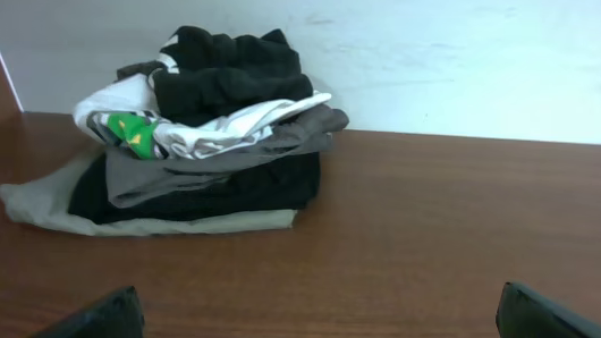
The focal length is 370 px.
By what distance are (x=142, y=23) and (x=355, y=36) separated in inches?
12.92

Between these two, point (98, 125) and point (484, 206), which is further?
point (484, 206)

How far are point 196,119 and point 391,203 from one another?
0.241m

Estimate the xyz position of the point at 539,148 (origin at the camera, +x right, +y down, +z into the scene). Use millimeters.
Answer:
(384, -34, 567)

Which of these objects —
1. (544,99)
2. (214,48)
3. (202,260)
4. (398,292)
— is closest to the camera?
(398,292)

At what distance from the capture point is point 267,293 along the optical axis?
1.043 feet

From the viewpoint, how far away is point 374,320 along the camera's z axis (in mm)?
292

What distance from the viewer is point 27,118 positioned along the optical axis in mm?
655

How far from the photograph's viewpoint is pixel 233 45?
0.483m

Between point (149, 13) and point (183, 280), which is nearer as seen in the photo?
point (183, 280)

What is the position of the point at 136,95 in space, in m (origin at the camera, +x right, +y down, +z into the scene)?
(-0.183, -0.082, 0.425)

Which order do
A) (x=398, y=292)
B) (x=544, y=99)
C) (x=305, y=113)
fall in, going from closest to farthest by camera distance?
(x=398, y=292)
(x=305, y=113)
(x=544, y=99)

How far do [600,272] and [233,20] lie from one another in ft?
1.824

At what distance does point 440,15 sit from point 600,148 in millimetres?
347

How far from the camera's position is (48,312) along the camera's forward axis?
0.302m

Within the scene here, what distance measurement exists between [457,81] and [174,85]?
0.416m

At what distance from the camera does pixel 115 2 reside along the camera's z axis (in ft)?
1.876

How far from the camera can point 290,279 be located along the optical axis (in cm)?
33.2

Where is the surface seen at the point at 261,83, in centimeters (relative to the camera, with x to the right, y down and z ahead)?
(-4.2, -9.4, 40.9)

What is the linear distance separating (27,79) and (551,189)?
837mm

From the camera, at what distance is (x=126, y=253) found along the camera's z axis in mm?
362

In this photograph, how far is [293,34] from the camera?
1.840 feet

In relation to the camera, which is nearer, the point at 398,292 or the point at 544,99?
the point at 398,292
